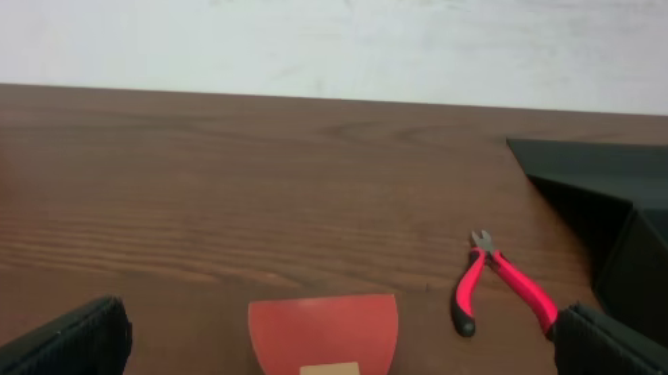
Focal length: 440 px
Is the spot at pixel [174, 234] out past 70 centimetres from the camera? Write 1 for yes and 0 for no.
0
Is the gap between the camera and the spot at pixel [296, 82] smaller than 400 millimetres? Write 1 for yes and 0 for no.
0
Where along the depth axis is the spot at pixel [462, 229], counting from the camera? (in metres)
~0.381 metres
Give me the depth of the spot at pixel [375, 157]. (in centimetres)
~48.0 centimetres
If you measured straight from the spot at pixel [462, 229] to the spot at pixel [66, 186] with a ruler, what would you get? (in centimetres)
~37.5 centimetres
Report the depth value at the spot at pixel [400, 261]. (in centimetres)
~34.9 centimetres
